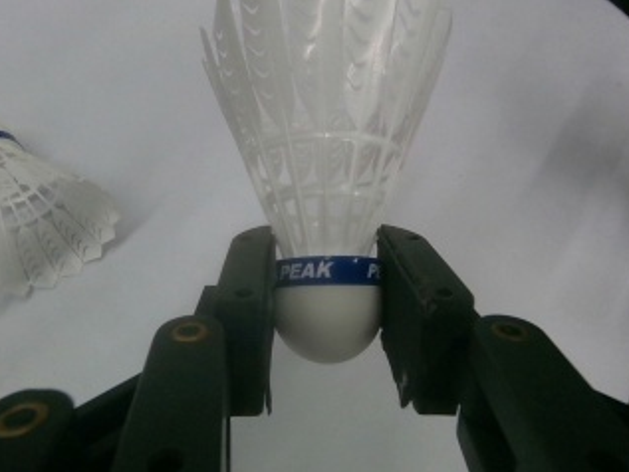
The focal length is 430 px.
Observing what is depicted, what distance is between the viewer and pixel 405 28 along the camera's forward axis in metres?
0.072

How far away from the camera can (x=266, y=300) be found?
78 millimetres

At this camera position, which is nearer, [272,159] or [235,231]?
[272,159]

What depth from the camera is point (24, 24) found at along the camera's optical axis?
22.4 centimetres

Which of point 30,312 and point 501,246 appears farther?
point 501,246

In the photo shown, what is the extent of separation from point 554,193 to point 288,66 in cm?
29.4

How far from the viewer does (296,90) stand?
7.0 centimetres

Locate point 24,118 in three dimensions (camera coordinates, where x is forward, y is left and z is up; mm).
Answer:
(207, 148, 60)

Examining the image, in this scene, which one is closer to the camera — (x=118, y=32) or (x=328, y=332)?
(x=328, y=332)

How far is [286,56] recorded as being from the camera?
0.069 meters

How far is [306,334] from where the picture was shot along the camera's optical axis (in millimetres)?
83

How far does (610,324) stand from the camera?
287mm

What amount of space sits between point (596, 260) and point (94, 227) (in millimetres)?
311

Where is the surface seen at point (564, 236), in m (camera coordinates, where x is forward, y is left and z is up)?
(0.298, -0.166, -0.001)

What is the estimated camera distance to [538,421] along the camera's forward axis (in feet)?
0.179

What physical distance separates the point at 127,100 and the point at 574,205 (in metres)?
0.299

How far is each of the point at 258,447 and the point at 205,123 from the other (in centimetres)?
17.1
